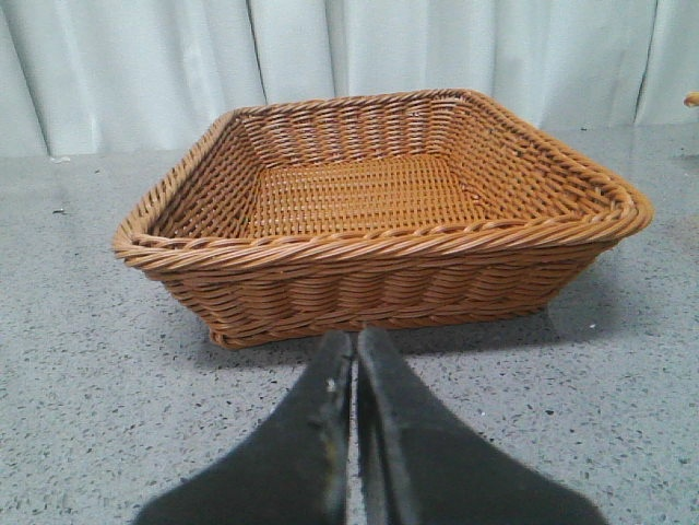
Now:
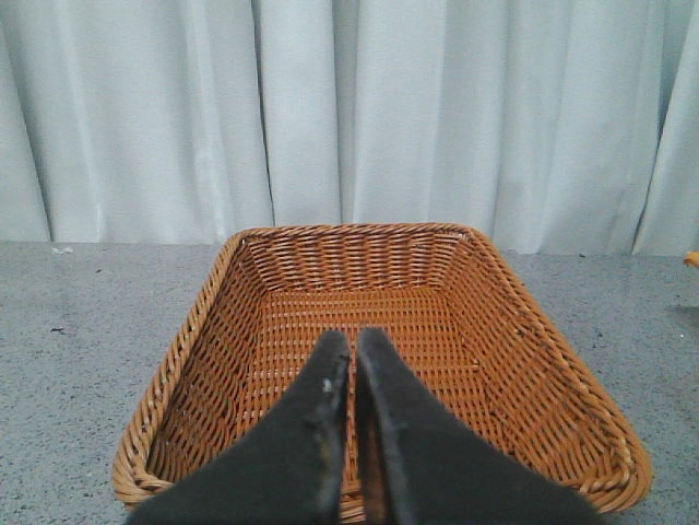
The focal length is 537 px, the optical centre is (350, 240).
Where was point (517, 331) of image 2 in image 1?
[516, 154]
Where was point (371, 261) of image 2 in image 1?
[368, 133]
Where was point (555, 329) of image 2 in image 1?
[555, 139]
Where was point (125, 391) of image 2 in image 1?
hidden
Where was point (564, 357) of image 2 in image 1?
[563, 153]
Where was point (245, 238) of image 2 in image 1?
[238, 116]
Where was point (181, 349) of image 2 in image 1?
[177, 176]
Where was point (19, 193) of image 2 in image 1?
[11, 105]
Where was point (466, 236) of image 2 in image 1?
[464, 97]
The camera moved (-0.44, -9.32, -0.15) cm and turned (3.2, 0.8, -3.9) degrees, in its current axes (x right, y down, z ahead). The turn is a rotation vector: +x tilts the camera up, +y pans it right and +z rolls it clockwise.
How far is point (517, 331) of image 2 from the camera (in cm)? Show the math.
In image 1: (516, 154)
Lens distortion: small
Corrected for the turn = (516, 154) rotated by (-3.2, -0.8, 3.9) degrees = (511, 196)
Parallax in y = 196 − 331 = -135 px
Pixels from centre = 196 − 240 = -44 px
Depth = (focal length × move down − pixels from centre × move ahead) / parallax = (537 × (-9.32) − (-44) × (-0.15)) / (-135) = (-5004.84 − 6.6) / (-135) = -5011.44 / (-135) = 37.1 cm
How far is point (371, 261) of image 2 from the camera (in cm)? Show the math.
In image 1: (368, 133)
Lens distortion: small
Corrected for the turn = (368, 133) rotated by (-3.2, -0.8, 3.9) degrees = (367, 165)
Parallax in y = 165 − 261 = -96 px
Pixels from centre = 165 − 240 = -75 px
Depth = (focal length × move down − pixels from centre × move ahead) / parallax = (537 × (-9.32) − (-75) × (-0.15)) / (-96) = (-5004.84 − 11.25) / (-96) = -5016.09 / (-96) = 52.3 cm
